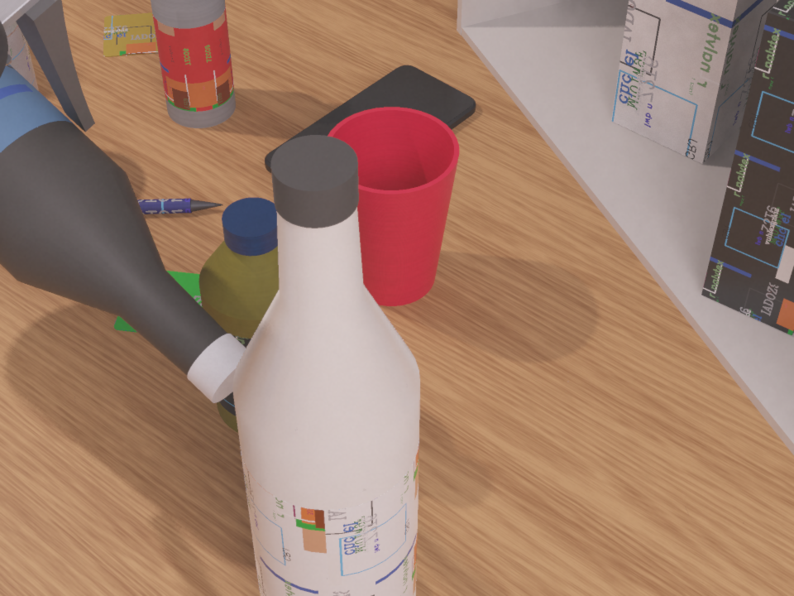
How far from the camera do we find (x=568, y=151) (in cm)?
92.3

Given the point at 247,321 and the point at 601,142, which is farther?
the point at 601,142

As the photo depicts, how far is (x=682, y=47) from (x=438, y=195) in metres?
0.22

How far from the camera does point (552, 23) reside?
3.379 feet

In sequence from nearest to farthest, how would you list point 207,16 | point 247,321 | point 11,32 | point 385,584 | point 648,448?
1. point 385,584
2. point 247,321
3. point 648,448
4. point 11,32
5. point 207,16

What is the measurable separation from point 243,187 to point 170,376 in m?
0.17

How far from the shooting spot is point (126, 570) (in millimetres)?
696

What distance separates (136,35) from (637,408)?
0.50 metres

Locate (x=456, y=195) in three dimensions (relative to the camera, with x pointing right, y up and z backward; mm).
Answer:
(40, 69, -902)

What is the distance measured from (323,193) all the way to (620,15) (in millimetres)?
646

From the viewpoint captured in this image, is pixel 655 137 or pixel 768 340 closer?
pixel 768 340

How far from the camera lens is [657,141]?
3.043 ft

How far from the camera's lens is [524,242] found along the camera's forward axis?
2.852 ft

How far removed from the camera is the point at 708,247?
33.72 inches

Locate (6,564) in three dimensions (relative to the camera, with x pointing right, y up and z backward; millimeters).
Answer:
(-204, -139, -699)

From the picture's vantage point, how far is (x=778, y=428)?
2.481 feet

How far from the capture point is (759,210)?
759 millimetres
